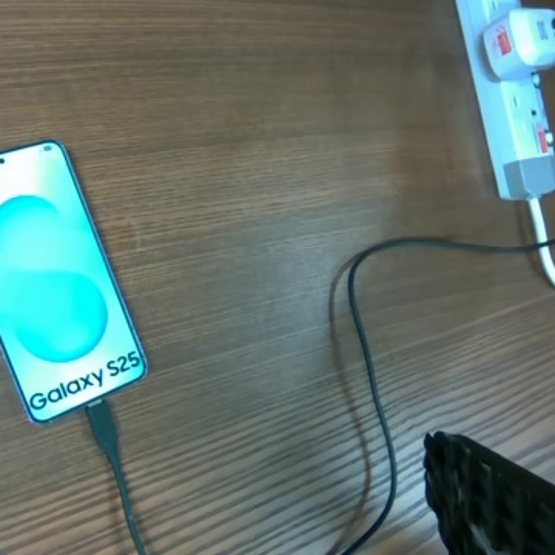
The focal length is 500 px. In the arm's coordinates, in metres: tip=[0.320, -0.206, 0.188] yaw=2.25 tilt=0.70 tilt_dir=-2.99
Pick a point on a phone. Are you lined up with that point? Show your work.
Phone: at (11, 191)
Where the gripper would land if lowered vertically: (64, 383)
Error right in the picture ≈ -0.033 m
Error up in the picture ≈ 0.102 m
Picture right, in the arm's axes = (cos(yaw), sin(yaw)) = (cos(2.25), sin(2.25)) = (-0.628, 0.778)
Picture up, in the arm's axes = (-sin(yaw), cos(yaw)) = (-0.778, -0.628)
Move = error right × picture right + error up × picture up = -0.033 × (-0.628, 0.778) + 0.102 × (-0.778, -0.628) = (-0.059, -0.090) m
Goal = tip + move = (0.320, -0.206) + (-0.059, -0.090) = (0.261, -0.296) m
Distance to move = √((-0.059)² + (-0.090)²) = 0.108 m
Lined up (within 0.02 m)? 0.108 ≥ 0.02, so no
